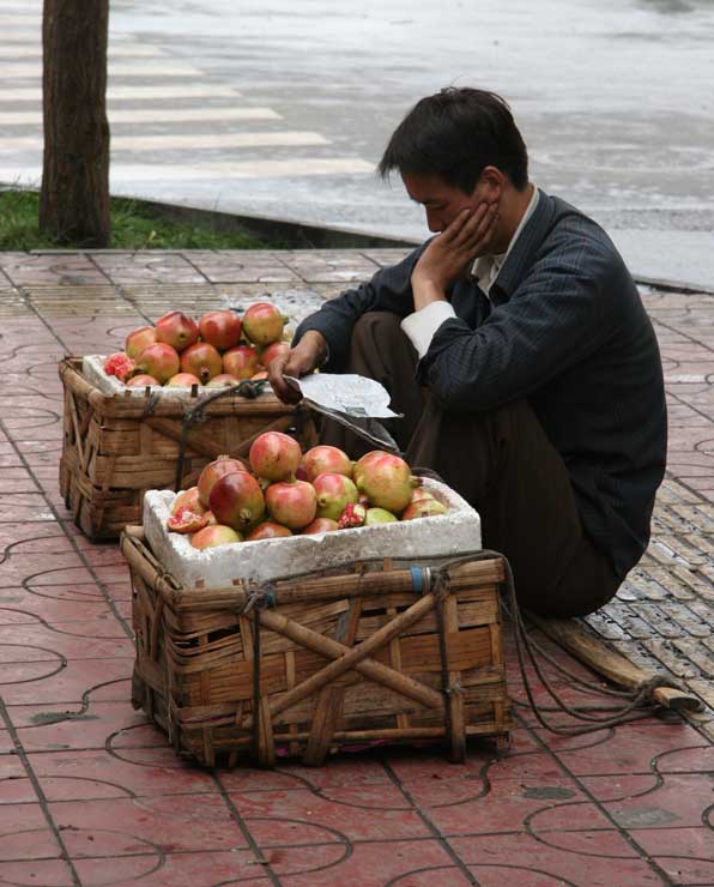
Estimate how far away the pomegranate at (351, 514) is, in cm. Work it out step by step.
Edges: (336, 521), (365, 521)
Physical size ≈ 5.8 cm
Size in the image = 365 − 336 = 29 px
Focal length ≈ 3610 px
Distance from the camera = focal length × physical size / size in the image = 3610 × 5.8 / 29 = 722.0 cm
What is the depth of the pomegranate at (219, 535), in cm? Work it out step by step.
Edges: (190, 542), (237, 532)
Physical size ≈ 9.8 cm
Size in the image = √((237 − 190)² + (542 − 532)²) = 48 px
Distance from the camera = focal length × physical size / size in the image = 3610 × 9.8 / 48 = 737.0 cm
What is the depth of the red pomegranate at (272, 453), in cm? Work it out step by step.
Edges: (248, 456), (301, 456)
Physical size ≈ 11.2 cm
Size in the image = 301 − 248 = 53 px
Distance from the camera = focal length × physical size / size in the image = 3610 × 11.2 / 53 = 762.9 cm
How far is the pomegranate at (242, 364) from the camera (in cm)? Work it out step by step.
Edges: (222, 362), (258, 362)
Physical size ≈ 10.3 cm
Size in the image = 258 − 222 = 36 px
Distance from the camera = focal length × physical size / size in the image = 3610 × 10.3 / 36 = 1032.9 cm
